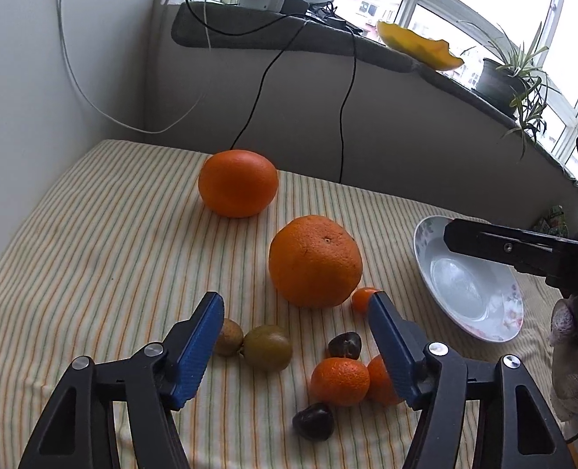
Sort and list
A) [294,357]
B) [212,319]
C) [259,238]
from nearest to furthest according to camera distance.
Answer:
[212,319] < [294,357] < [259,238]

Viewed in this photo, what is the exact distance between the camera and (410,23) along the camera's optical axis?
861mm

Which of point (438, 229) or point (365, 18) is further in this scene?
point (365, 18)

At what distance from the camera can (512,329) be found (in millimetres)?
201

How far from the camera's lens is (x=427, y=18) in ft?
2.697

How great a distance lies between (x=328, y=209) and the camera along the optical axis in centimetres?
30.6

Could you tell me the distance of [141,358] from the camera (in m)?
0.068

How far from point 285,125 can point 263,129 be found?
0.042 m

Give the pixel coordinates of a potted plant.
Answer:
(508, 80)

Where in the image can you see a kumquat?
[363,299]

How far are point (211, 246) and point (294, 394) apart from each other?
13.9 centimetres

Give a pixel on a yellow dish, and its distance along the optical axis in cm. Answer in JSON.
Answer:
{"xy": [420, 47], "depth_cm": 35.9}

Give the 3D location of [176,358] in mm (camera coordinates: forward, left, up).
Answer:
(71, 34, -38)

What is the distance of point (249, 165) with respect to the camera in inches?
9.22

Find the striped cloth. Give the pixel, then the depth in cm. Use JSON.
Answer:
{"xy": [104, 242], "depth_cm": 19.8}

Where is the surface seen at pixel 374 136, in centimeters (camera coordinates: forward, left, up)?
(47.8, -16.4, 18.8)

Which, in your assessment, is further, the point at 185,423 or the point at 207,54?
the point at 207,54

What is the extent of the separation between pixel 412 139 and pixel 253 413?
527 millimetres

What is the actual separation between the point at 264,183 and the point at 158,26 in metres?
0.377

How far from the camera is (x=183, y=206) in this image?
0.827ft

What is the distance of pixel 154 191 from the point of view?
25.5 centimetres
